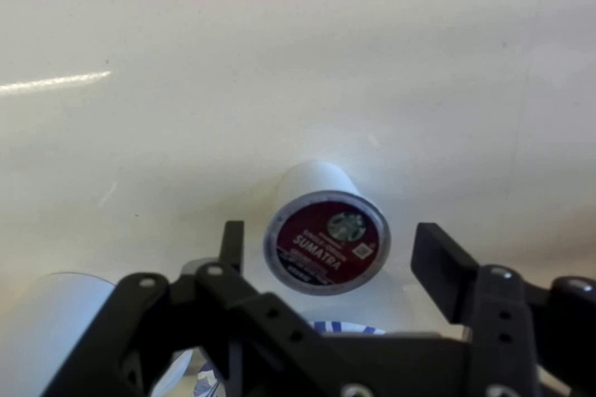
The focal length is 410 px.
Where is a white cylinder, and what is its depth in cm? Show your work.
Position in the image: (328, 235)
Endpoints: (275, 275), (361, 195)
Size in pixels = √((361 - 275)² + (275 - 195)²) = 117 px
True size ≈ 4.7 cm
Distance from the camera = focal length · true size / size in pixels = 410 · 4.7 / 117 = 16.5 cm
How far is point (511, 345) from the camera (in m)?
0.084
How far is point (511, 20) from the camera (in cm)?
16.2
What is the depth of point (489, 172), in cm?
19.3
